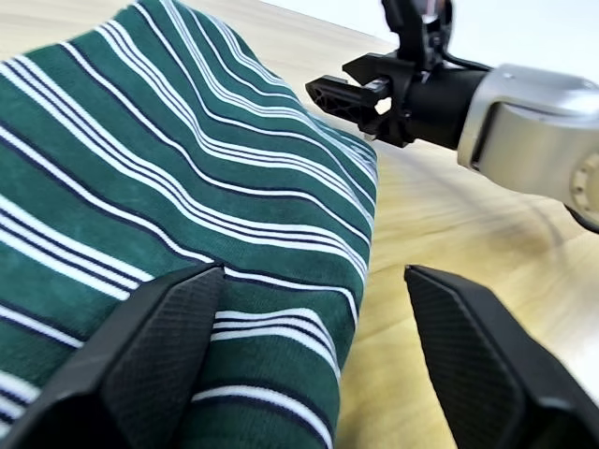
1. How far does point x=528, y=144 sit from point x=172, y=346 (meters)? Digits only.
0.231
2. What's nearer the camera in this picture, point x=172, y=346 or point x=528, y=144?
point x=172, y=346
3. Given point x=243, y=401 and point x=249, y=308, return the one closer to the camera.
point x=243, y=401
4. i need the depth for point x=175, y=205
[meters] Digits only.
0.126
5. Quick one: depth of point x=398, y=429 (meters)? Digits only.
0.106
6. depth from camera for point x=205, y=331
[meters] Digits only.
0.084
